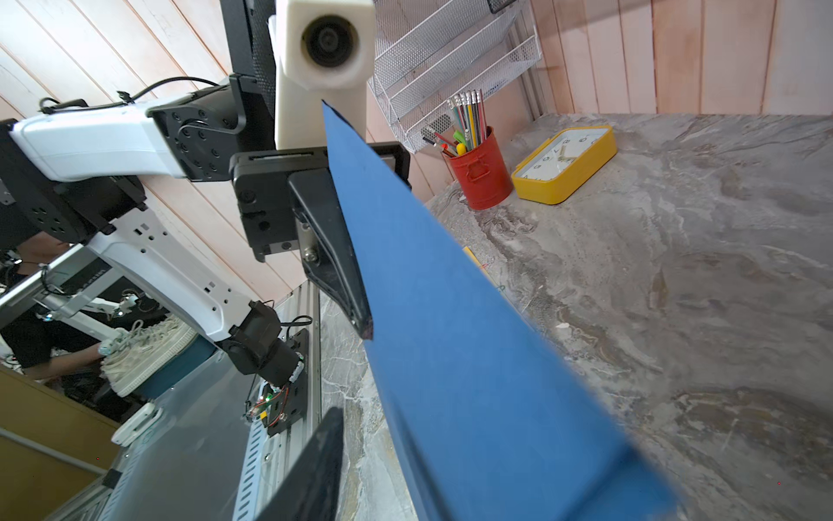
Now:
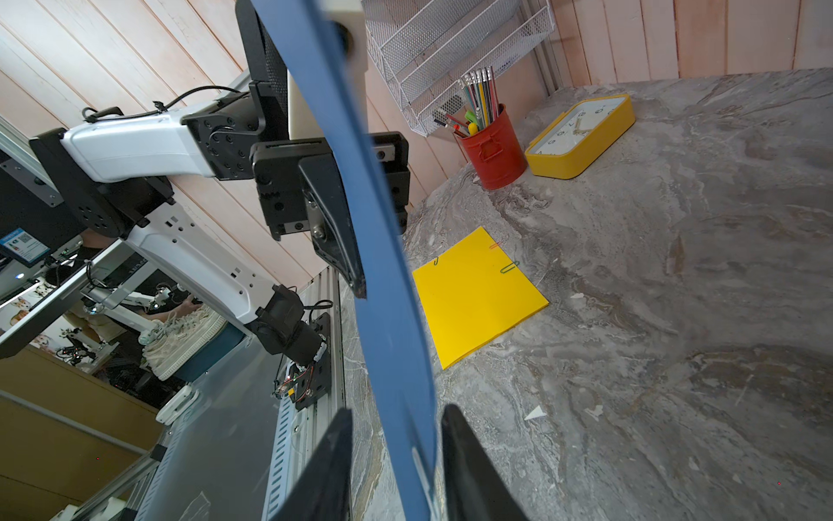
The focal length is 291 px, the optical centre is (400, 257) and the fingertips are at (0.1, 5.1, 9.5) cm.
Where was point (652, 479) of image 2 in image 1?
out of view
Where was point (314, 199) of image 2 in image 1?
[307, 220]
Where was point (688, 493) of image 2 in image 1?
out of view
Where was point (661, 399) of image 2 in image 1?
[647, 440]
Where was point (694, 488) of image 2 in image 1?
out of view
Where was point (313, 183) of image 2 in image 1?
[306, 203]
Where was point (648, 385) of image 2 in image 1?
[634, 425]
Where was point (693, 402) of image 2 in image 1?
[679, 445]
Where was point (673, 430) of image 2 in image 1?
[661, 476]
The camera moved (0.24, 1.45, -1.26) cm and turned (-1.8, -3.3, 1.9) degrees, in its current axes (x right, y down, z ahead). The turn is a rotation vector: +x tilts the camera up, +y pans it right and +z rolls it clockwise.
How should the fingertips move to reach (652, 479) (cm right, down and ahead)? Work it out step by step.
Match in image 1: out of view, so can't triangulate
Depth ≈ 20.7 cm
Right of the camera ≈ 18.0 cm
Down from the camera ≈ 14.8 cm
From the fingertips = (right, down, depth) − fingertips = (18.0, 14.8, 20.7) − (0.1, 5.1, 9.5) = (17.9, 9.7, 11.2) cm
Is that point where the fingertips would close? no
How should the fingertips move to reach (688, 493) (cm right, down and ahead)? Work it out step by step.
Match in image 1: out of view, so can't triangulate
Depth ≈ 19.3 cm
Right of the camera ≈ 19.2 cm
Down from the camera ≈ 14.6 cm
From the fingertips = (right, down, depth) − fingertips = (19.2, 14.6, 19.3) − (0.1, 5.1, 9.5) = (19.1, 9.5, 9.8) cm
Is that point where the fingertips would close? no
